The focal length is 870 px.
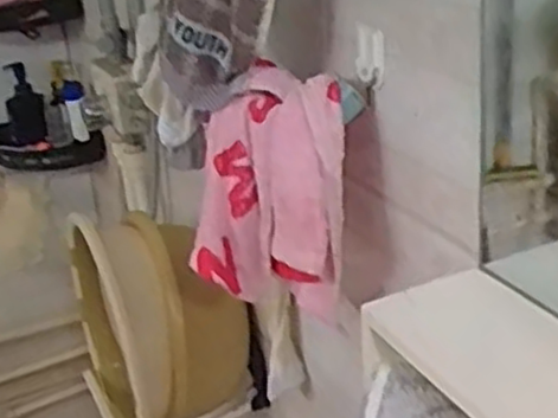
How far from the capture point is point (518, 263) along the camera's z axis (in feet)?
2.012

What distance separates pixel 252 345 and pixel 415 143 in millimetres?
509

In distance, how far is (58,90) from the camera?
1730mm

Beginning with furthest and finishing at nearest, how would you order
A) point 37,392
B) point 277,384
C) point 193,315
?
point 37,392
point 193,315
point 277,384

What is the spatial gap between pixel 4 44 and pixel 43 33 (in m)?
0.098

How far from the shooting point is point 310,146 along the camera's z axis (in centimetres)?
67.6

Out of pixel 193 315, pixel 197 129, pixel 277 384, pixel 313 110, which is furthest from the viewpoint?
pixel 193 315

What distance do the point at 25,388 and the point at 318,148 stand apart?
1540 mm

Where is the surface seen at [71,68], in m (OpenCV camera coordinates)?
(-0.417, -0.284, 1.745)

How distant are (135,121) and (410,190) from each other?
72.4 centimetres

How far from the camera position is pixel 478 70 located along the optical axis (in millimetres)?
564

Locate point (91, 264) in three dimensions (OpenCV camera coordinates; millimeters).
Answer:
(-253, 75, 1173)

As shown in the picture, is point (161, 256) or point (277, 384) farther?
point (161, 256)

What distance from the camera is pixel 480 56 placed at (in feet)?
1.834

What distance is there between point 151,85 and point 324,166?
0.303m

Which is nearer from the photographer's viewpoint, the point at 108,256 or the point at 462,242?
the point at 462,242

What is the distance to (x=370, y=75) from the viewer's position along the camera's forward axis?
670mm

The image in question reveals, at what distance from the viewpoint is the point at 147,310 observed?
1106mm

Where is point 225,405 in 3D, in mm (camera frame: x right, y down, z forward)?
(-70, 257, 1139)

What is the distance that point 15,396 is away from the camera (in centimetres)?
200.6

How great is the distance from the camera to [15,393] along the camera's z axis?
2.004 metres

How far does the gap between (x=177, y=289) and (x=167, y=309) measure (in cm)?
3.4

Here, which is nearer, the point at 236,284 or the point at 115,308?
the point at 236,284
